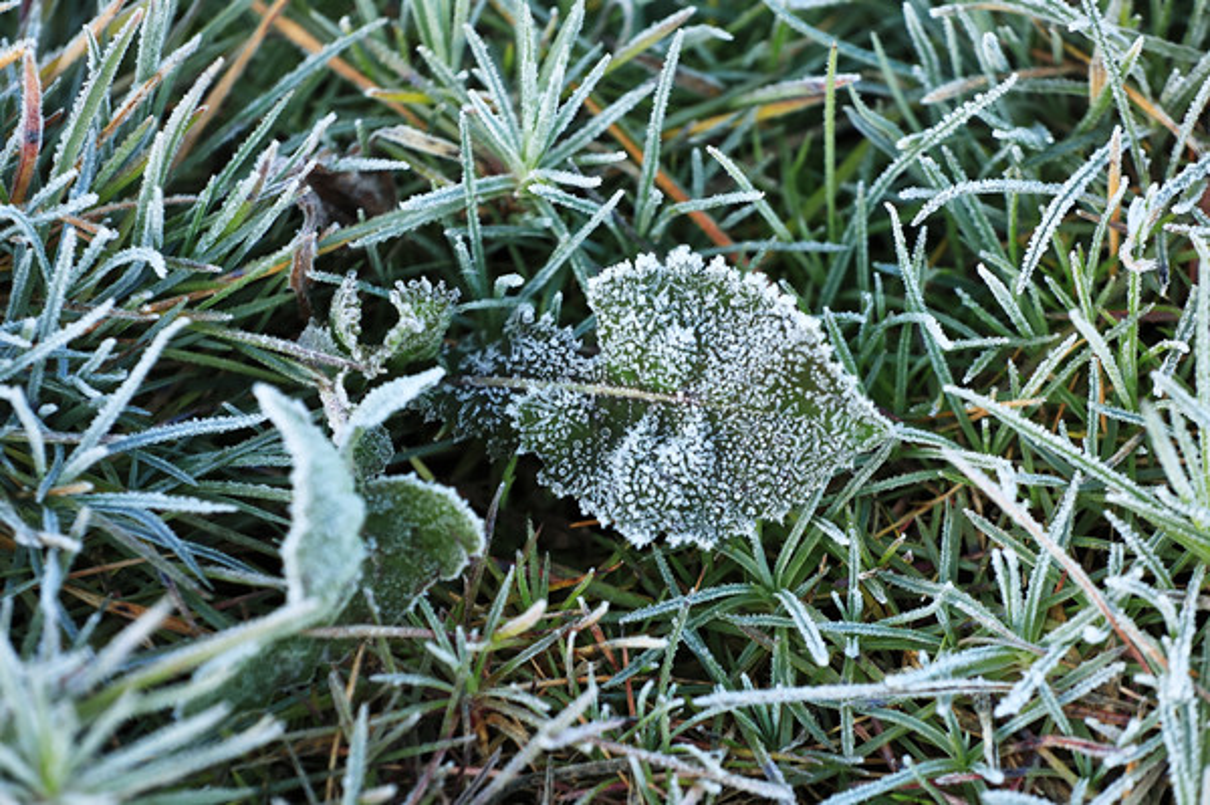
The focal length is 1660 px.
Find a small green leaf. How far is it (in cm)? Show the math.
Location: (414, 539)
Edge pixels: (386, 622), (436, 485)
Apparent size = √((436 − 386)² + (622 − 485)²) = 146 px
Physical size ≈ 2.0 cm
Depth = focal length × physical size / apparent size = 1660 × 2.0 / 146 = 22.7 cm
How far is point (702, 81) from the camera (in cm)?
28.8
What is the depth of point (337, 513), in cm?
20.7
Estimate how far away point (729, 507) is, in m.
0.237
